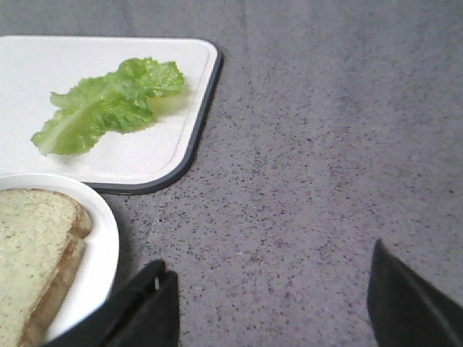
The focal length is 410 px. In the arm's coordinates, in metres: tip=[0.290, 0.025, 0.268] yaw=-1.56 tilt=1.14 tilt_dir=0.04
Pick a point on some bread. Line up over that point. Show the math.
Bread: pixel (45, 225)
Going straight down, the gripper lands: below the picture
Gap right in the picture: about -0.160 m
Gap up in the picture: about 0.114 m
Picture right, in the arm's axes = (cos(yaw), sin(yaw)) = (cos(-1.56), sin(-1.56)) = (0.011, -1.000)
Picture up, in the arm's axes = (-sin(yaw), cos(yaw)) = (1.000, 0.011)
Move = gap right * picture right + gap up * picture up = -0.160 * (0.011, -1.000) + 0.114 * (1.000, 0.011) = (0.112, 0.161) m
New position = tip + move = (0.290, 0.025) + (0.112, 0.161) = (0.402, 0.186) m
Length of the move = sqrt(0.112^2 + 0.161^2) = 0.196 m
Lined up before the move (within 0.02 m)? 0.196 >= 0.02, so no
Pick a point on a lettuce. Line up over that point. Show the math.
Lettuce: pixel (109, 102)
Going straight down, the gripper lands: below the picture
Gap right in the picture: about -0.160 m
Gap up in the picture: about 0.271 m
Picture right, in the arm's axes = (cos(yaw), sin(yaw)) = (cos(-1.56), sin(-1.56)) = (0.011, -1.000)
Picture up, in the arm's axes = (-sin(yaw), cos(yaw)) = (1.000, 0.011)
Move = gap right * picture right + gap up * picture up = -0.160 * (0.011, -1.000) + 0.271 * (1.000, 0.011) = (0.269, 0.163) m
New position = tip + move = (0.290, 0.025) + (0.269, 0.163) = (0.559, 0.188) m
Length of the move = sqrt(0.269^2 + 0.163^2) = 0.315 m
Lined up before the move (within 0.02 m)? 0.315 >= 0.02, so no
